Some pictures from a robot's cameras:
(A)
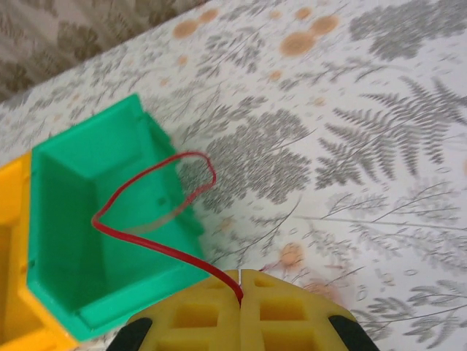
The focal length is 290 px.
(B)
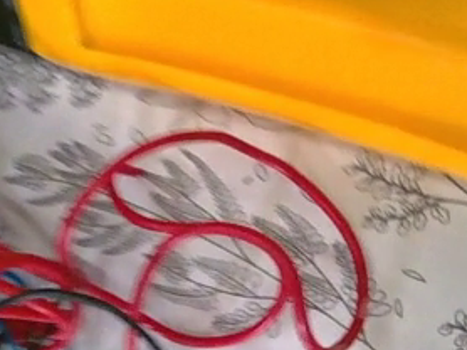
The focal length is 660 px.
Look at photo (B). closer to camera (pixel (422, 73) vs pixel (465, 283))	pixel (422, 73)
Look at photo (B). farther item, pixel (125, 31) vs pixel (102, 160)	pixel (102, 160)
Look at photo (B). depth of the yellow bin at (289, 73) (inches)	4.9
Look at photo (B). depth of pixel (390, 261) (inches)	6.0
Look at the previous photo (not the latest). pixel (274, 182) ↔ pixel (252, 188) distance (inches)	0.9
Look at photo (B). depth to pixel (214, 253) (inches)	6.5
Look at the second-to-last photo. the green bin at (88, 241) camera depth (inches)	11.0
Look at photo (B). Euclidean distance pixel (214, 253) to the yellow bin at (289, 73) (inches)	2.2
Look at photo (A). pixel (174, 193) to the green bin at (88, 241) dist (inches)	4.4
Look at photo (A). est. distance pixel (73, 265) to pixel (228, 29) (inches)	13.6
